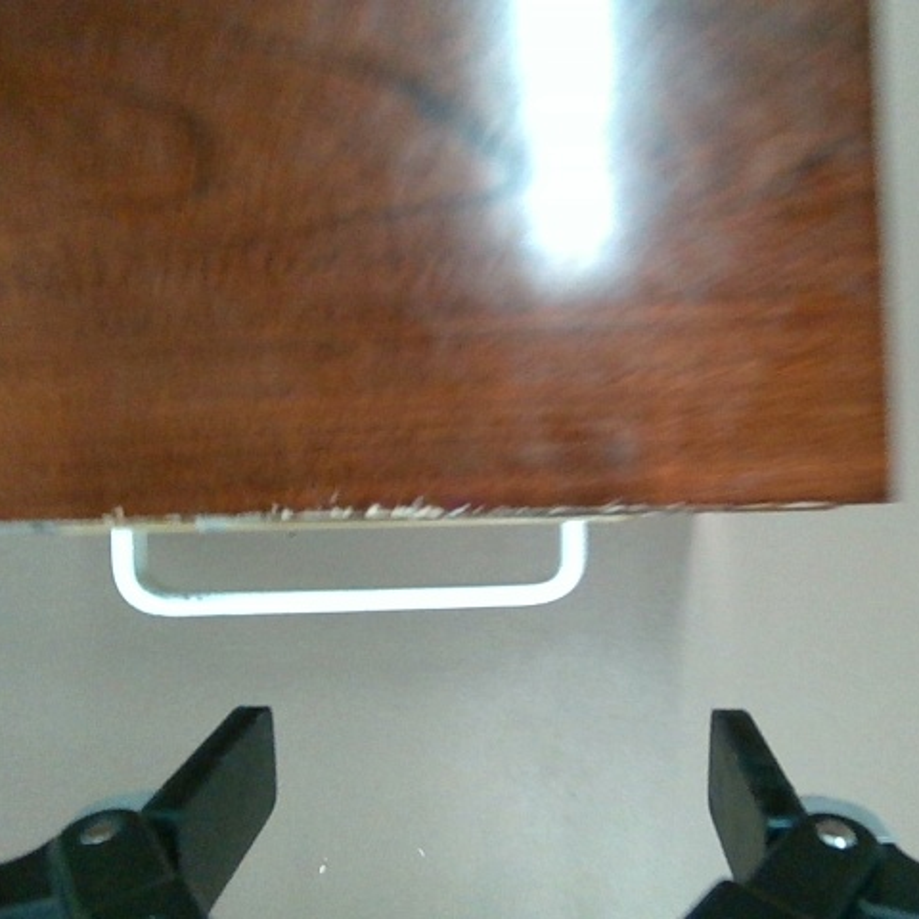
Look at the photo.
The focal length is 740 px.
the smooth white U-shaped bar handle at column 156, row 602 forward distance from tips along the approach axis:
24.1 centimeters
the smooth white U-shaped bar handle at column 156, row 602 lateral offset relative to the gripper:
20.1 centimeters to the left
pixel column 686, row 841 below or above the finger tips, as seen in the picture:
below
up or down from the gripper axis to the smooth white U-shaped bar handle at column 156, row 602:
down
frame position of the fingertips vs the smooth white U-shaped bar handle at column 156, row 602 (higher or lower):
lower
